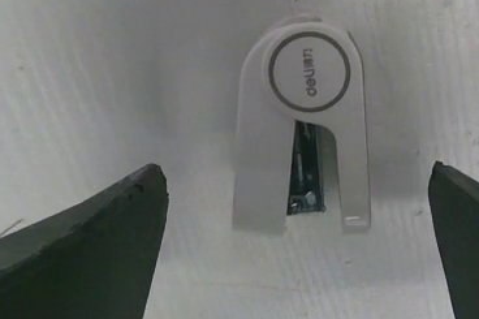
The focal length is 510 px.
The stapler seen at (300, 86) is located 3 cm from the end effector's fingertips.
